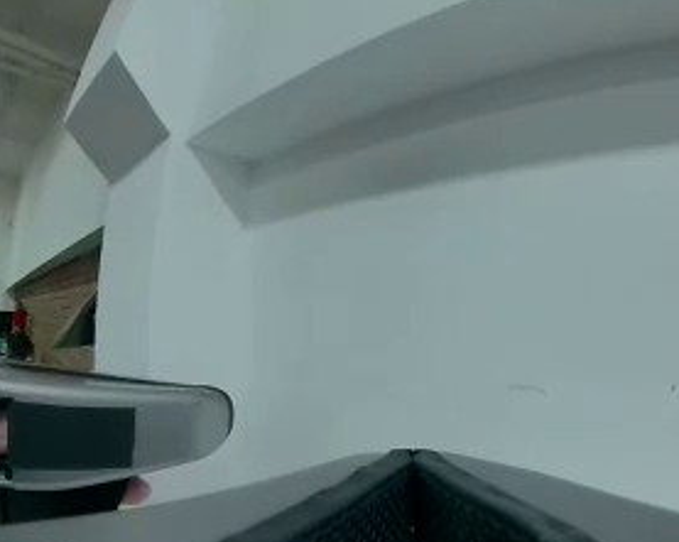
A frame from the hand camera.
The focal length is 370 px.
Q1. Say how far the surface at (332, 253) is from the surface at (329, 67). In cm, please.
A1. Roughly 30.6 cm in a straight line.

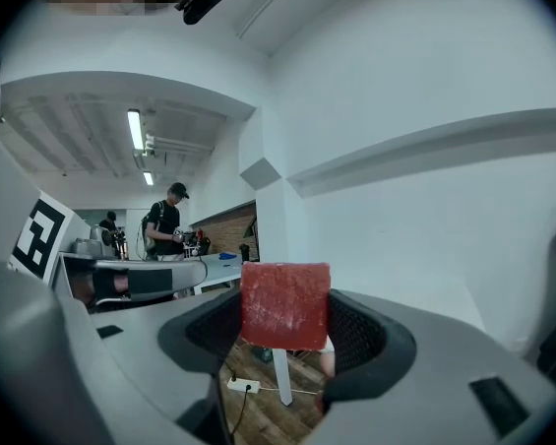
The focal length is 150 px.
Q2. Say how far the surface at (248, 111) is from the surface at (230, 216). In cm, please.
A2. Roughly 166.3 cm in a straight line.

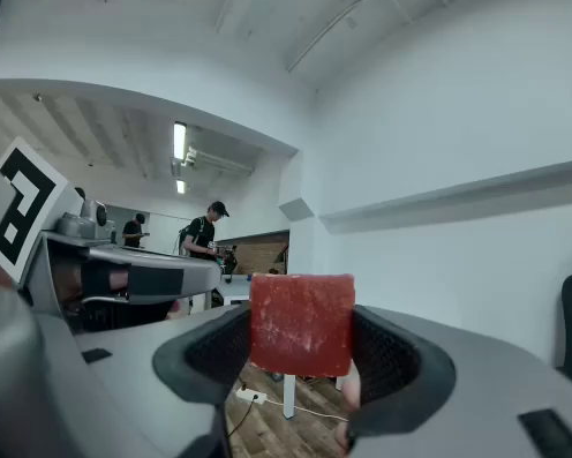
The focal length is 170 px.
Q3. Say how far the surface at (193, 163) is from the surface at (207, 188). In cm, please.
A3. Roughly 242.2 cm in a straight line.

